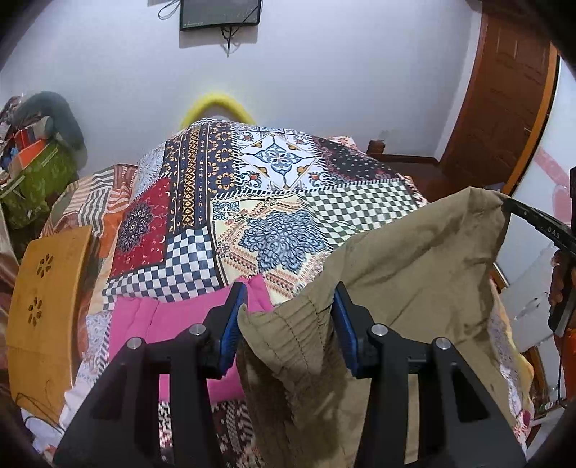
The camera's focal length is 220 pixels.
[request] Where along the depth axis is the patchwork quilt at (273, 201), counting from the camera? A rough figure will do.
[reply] Approximately 42 cm
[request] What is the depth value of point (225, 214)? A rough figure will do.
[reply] Approximately 38 cm
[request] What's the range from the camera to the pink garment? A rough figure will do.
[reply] Approximately 25 cm
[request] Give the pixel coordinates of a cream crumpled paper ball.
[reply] Not in the image
